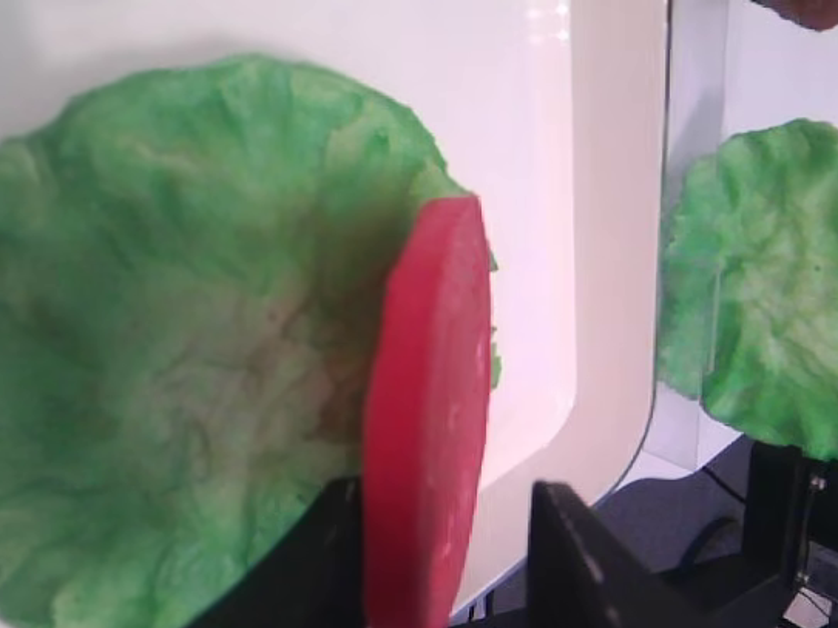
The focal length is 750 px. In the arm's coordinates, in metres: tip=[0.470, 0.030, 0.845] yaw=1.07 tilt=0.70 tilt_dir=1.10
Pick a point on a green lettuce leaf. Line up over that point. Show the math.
Green lettuce leaf: at (153, 388)
Spot straight below the gripper: (300, 413)
Error right in the picture: about -0.027 m
Error up in the picture: about 0.015 m
Picture right, in the arm's axes = (cos(yaw), sin(yaw)) = (cos(1.07), sin(1.07)) = (0.480, 0.877)
Picture up, in the arm's axes = (-sin(yaw), cos(yaw)) = (-0.877, 0.480)
Move = error right * picture right + error up * picture up = -0.027 * (0.480, 0.877) + 0.015 * (-0.877, 0.480) = (-0.026, -0.016) m
Target = tip + move = (0.470, 0.030) + (-0.026, -0.016) = (0.444, 0.014) m
Length of the move = sqrt((-0.026)^2 + (-0.016)^2) = 0.031 m
Lined up before moving (within 0.02 m)? 0.031 >= 0.02, so no
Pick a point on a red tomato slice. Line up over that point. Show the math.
Red tomato slice: at (431, 418)
Spot straight below the gripper: (300, 413)
Error right in the picture: about -0.009 m (as if seen from straight overhead; perspective puts the point's pixel right of the landing spot)
Error up in the picture: about 0.022 m
Picture right, in the arm's axes = (cos(yaw), sin(yaw)) = (cos(1.07), sin(1.07)) = (0.480, 0.877)
Picture up, in the arm's axes = (-sin(yaw), cos(yaw)) = (-0.877, 0.480)
Move = error right * picture right + error up * picture up = -0.009 * (0.480, 0.877) + 0.022 * (-0.877, 0.480) = (-0.024, 0.003) m
Target = tip + move = (0.470, 0.030) + (-0.024, 0.003) = (0.446, 0.033) m
Length of the move = sqrt((-0.024)^2 + 0.003^2) = 0.024 m
Lined up before moving (within 0.02 m)? 0.024 >= 0.02, so no
